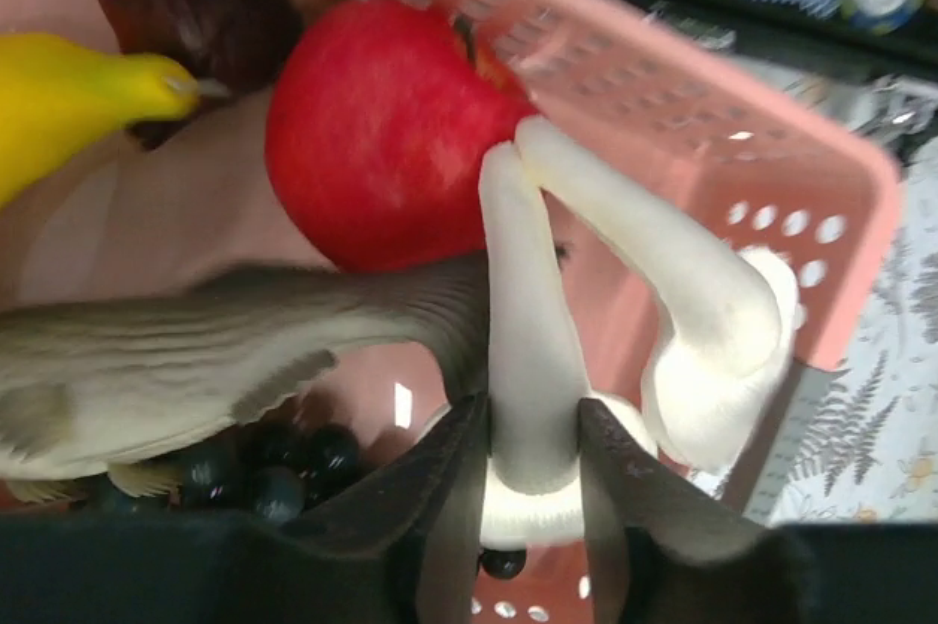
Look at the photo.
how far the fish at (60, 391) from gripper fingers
10.3 cm.
